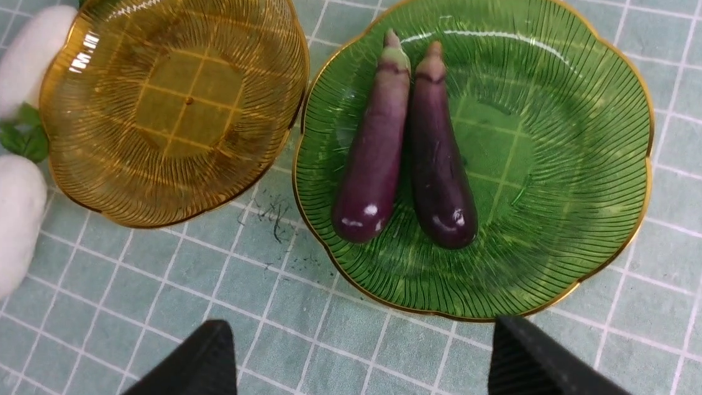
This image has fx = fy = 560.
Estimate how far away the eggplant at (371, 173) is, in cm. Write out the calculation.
Physical span ~ 15.3 cm
Edges: (354, 243), (403, 52)
Apparent span = sqrt((403 - 354)**2 + (243 - 52)**2) = 197 px
Depth = focal length * physical span / apparent span = 560 * 15.3 / 197 = 43.5 cm
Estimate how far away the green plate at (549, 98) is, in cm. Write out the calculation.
Physical span ~ 24.3 cm
Edges: (298, 144), (649, 164)
Apparent span = sqrt((649 - 298)**2 + (164 - 144)**2) = 352 px
Depth = focal length * physical span / apparent span = 560 * 24.3 / 352 = 38.7 cm
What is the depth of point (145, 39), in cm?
53.2
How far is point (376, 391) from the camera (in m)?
0.41
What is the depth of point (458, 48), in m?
0.44
